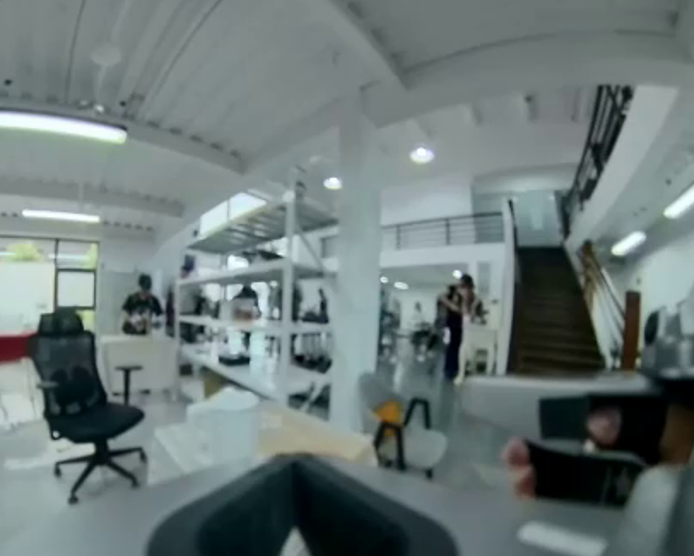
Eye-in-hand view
(1) Distance of the spot at pixel (412, 296) relative to the spot at pixel (236, 368) in m?
Solution: About 6.93 m.
(2) If you measured from the camera, how much farther would the spot at pixel (446, 235) be than the spot at (229, 421) in m?
Solution: Around 7.05 m, I think.
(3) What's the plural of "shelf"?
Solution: shelves
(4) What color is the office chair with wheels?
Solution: The wheeled office chair is black.
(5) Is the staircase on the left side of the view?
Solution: No, the staircase is on the right side.
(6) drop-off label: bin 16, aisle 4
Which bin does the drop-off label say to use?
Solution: The label says bin 16.
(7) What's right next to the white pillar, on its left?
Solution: the metal shelving unit
(8) Which is nearer in depth, the spot at pixel (364, 358) or the spot at pixel (412, 296)?
Solution: It's the spot at pixel (364, 358).
